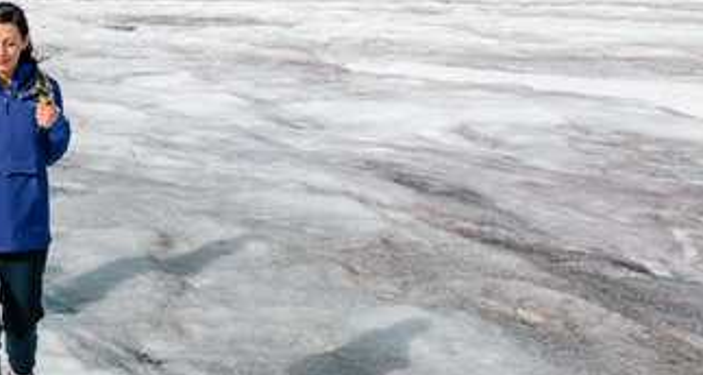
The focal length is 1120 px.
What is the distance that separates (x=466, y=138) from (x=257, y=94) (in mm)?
3756

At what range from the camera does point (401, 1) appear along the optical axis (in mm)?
40055

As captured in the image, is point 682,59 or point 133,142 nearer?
point 133,142

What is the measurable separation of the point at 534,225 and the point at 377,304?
2.81 meters

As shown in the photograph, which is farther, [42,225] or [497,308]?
[497,308]

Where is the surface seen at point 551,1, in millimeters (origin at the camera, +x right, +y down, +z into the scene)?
(7189, -6793, 42004)

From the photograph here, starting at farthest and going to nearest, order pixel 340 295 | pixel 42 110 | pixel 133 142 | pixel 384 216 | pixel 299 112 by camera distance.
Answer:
pixel 299 112 → pixel 133 142 → pixel 384 216 → pixel 340 295 → pixel 42 110

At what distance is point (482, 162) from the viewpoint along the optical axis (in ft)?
39.3

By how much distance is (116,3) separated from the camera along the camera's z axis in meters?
35.4

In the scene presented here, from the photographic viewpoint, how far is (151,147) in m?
11.5

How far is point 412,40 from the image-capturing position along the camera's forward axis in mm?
24976

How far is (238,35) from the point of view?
81.8 ft

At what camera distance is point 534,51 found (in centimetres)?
2343

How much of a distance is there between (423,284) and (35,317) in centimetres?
356

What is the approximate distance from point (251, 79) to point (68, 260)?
10409mm

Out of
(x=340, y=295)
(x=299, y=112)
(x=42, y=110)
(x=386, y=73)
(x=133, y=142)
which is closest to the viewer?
(x=42, y=110)

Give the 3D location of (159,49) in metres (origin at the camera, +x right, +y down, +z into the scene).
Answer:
(-3.75, -2.72, 21.77)

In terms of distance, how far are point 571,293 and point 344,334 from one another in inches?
72.1

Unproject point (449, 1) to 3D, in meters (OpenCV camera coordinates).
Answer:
(3.44, -6.64, 40.62)

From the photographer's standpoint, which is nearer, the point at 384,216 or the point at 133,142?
the point at 384,216

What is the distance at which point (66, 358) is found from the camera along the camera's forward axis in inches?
221

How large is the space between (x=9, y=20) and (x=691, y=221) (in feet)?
24.4

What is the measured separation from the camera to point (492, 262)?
26.9 feet
